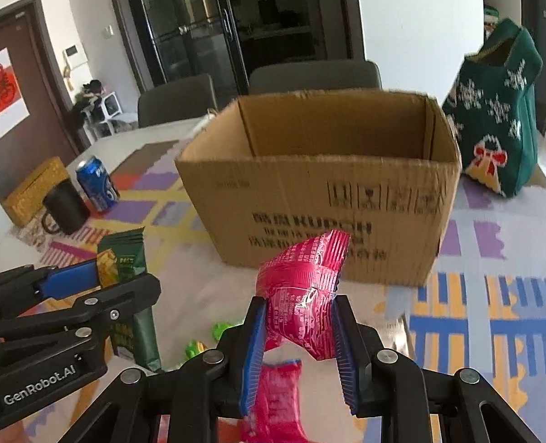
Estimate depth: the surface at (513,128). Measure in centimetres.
Roughly 24.1 cm from the viewpoint.
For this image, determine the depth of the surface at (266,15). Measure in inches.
Its depth is about 116.5 in.
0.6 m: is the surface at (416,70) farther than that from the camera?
Yes.
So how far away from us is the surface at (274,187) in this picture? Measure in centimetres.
The camera is 21.3 cm from the surface at (274,187).
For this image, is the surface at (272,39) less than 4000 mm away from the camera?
Yes.
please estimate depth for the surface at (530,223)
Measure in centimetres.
It's roughly 25.7 cm from the lens.
